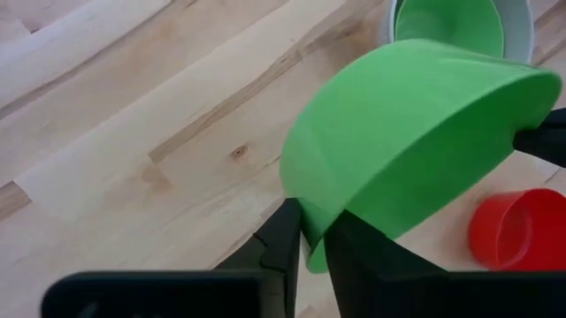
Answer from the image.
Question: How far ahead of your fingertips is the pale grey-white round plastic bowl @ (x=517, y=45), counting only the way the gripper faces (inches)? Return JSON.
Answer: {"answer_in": 7.8}

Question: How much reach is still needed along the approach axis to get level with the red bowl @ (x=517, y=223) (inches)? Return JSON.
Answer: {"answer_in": 8.5}

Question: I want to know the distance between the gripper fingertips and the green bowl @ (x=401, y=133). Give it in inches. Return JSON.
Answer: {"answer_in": 1.9}

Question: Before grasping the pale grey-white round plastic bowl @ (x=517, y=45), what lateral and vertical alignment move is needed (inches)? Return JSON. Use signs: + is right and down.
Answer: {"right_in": 8.3, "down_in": -2.7}

